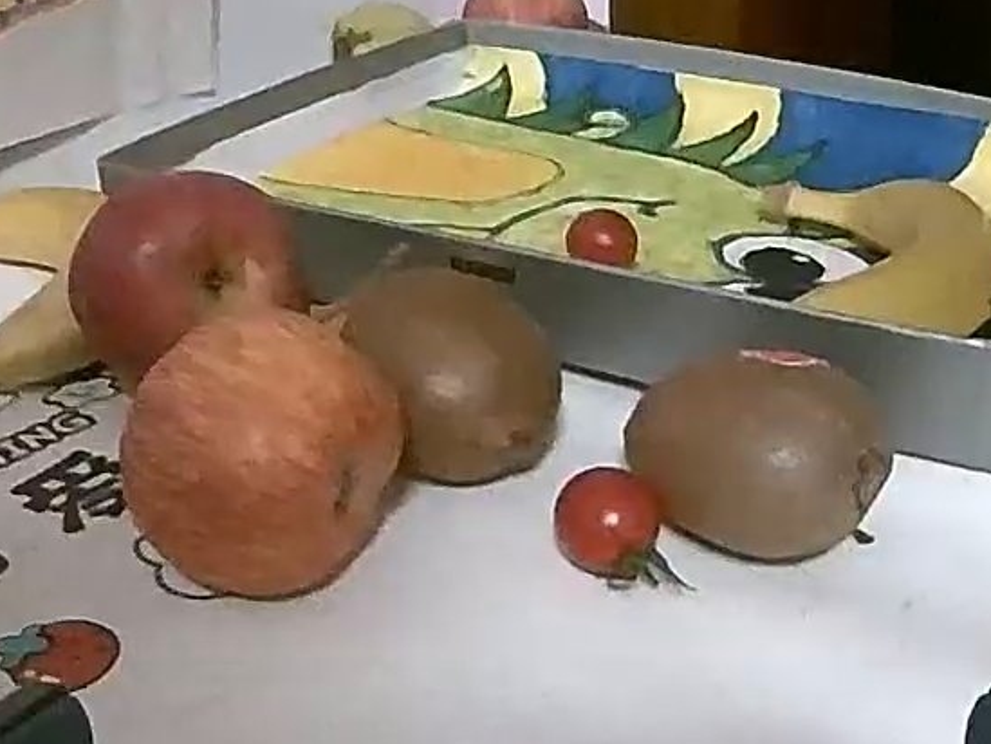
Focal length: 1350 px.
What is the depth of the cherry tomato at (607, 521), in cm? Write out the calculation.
True span: about 2.8 cm
Edges: (594, 471), (625, 586)
Apparent span = sqrt((625 - 594)^2 + (586 - 471)^2) = 119 px
Distance from the camera = focal length * true span / apparent span = 1350 * 2.8 / 119 = 31.8 cm
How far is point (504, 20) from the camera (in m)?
0.671
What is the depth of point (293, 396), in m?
0.290
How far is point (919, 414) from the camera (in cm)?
35.0
